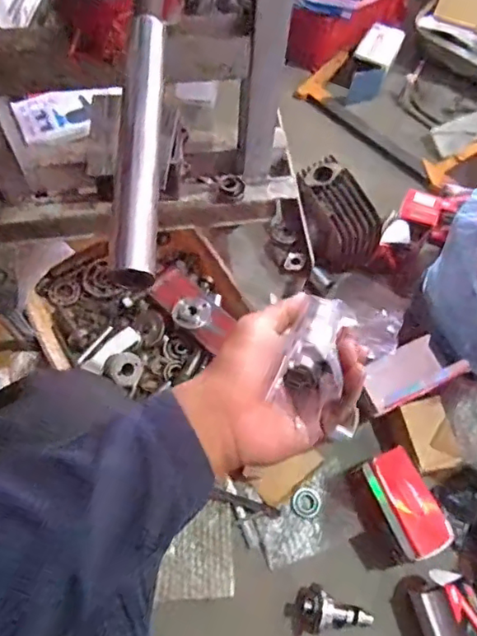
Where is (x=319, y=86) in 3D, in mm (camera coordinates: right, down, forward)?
(157, -452, 1070)

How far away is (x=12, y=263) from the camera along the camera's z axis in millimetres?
738

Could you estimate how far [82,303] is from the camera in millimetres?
862

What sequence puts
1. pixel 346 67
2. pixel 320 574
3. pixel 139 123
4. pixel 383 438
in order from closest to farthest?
pixel 139 123
pixel 320 574
pixel 383 438
pixel 346 67

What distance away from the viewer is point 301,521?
73.6cm

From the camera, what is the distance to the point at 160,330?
32.09 inches

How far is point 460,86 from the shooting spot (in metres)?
1.053

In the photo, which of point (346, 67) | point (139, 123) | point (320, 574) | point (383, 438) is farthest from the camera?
point (346, 67)

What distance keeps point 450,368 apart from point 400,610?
31.0cm

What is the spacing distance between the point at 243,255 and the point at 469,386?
1.331 feet

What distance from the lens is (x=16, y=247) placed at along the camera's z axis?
0.727 meters

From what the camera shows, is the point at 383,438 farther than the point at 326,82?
No

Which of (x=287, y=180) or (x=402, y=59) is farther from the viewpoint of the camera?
(x=402, y=59)

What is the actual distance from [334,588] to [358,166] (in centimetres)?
69.1

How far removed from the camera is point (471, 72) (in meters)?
1.033

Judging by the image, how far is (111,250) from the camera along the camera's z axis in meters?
0.880

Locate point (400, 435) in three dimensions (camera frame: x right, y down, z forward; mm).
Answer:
(223, 161, 756)

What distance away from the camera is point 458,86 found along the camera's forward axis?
105.5 centimetres

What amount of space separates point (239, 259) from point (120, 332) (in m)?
0.247

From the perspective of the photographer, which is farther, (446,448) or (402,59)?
(402,59)

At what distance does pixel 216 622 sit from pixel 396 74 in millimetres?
1050

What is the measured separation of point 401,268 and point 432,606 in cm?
50.8

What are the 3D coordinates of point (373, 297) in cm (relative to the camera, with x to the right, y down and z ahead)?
(24.4, -3.7, 99.6)
